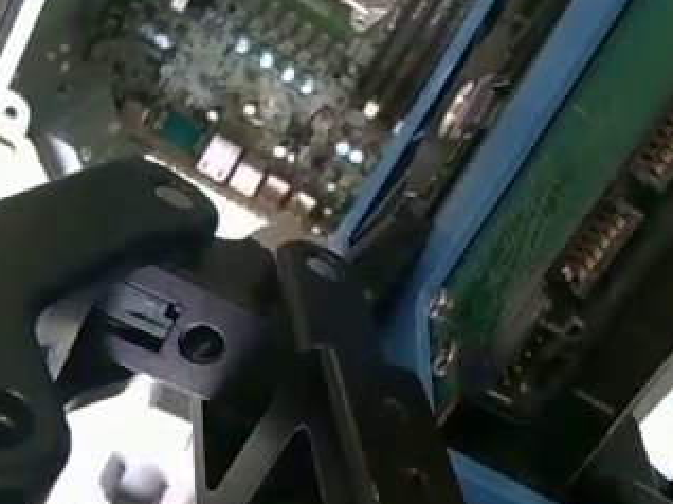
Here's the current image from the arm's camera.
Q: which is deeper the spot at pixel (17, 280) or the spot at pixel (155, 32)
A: The spot at pixel (155, 32), by depth.
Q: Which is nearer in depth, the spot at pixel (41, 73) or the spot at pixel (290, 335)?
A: the spot at pixel (290, 335)
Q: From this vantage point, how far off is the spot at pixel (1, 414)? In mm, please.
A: That's 74 millimetres.
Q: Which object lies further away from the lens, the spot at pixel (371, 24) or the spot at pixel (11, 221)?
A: The spot at pixel (371, 24) sits farther back.
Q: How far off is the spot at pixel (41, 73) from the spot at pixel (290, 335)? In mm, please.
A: Around 337 millimetres.
